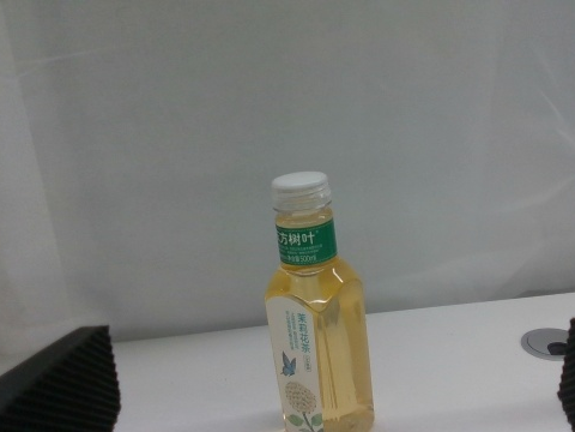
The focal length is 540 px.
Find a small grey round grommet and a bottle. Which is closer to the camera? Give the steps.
Small grey round grommet: at (544, 341), depth ≈ 50.8 cm
Bottle: at (315, 295), depth ≈ 35.6 cm
Comparison: 35.6 < 50.8
Closer to the camera: bottle
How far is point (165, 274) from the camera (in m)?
0.607
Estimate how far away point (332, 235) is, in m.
0.362
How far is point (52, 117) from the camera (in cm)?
54.8
